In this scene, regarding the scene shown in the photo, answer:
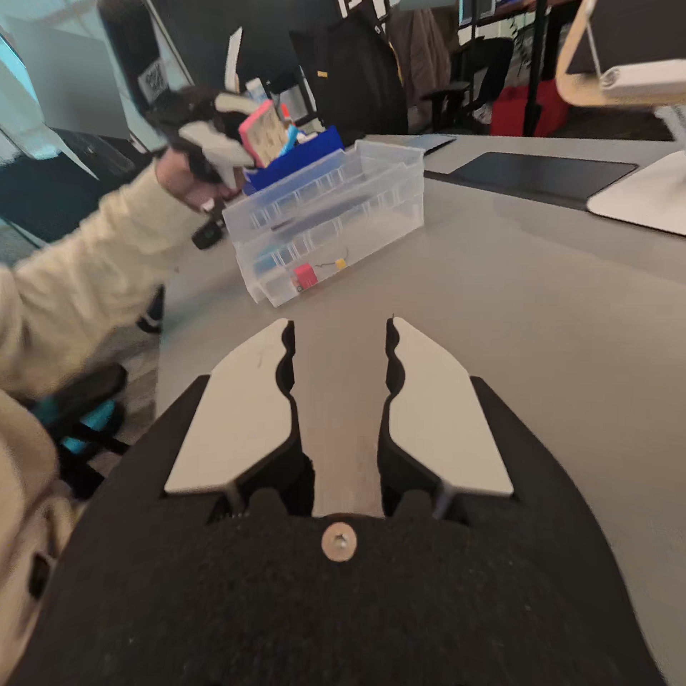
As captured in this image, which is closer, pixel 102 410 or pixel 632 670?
pixel 632 670

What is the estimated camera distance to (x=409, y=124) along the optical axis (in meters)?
2.681

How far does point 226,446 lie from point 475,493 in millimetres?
57

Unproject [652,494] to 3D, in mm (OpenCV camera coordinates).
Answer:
(178, 87, 166)

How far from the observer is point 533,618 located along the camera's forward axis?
41mm

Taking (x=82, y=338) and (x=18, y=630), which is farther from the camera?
(x=82, y=338)

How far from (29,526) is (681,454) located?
0.552m

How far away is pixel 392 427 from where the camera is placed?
0.246ft

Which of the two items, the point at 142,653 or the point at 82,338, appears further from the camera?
the point at 82,338

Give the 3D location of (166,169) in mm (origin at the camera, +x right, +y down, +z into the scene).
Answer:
(-224, -221, 366)

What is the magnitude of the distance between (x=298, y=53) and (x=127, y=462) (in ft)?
5.438

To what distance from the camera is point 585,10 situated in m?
0.259

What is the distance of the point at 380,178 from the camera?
0.372 metres

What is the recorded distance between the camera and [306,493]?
0.763ft

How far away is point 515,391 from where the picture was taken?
0.761ft

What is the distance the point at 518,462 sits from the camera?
0.067m

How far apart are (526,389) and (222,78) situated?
3916mm

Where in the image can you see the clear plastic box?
(326,219)
